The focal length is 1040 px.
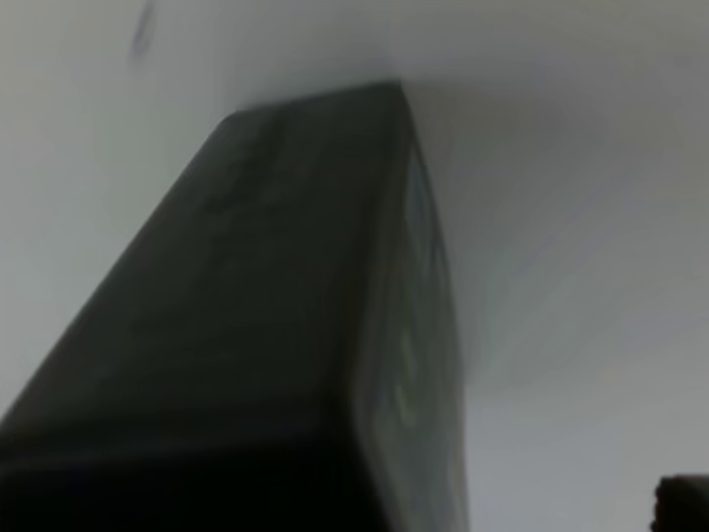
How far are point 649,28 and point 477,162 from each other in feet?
0.113

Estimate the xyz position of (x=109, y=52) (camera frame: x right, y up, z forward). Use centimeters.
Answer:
(-4.3, 3.7, 18.1)

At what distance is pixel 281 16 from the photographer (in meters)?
0.175

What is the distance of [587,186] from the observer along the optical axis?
7.13 inches

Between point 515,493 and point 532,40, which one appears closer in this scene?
point 532,40

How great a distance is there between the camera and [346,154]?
0.145 m

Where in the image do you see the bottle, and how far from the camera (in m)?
[258,386], 0.087 m

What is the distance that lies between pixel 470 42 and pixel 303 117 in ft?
0.100

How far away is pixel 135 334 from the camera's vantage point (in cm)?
10.2

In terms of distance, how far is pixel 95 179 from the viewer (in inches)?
7.54

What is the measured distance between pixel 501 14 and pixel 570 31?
11mm

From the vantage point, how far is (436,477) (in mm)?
126

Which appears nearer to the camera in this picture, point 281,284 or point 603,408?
point 281,284

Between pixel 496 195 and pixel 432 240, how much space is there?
0.020m

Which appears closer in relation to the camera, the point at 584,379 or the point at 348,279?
the point at 348,279

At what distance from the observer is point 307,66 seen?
178 mm

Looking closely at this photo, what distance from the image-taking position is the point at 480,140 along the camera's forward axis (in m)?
0.180

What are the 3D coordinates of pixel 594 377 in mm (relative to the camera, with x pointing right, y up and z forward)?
(44, -21, 197)
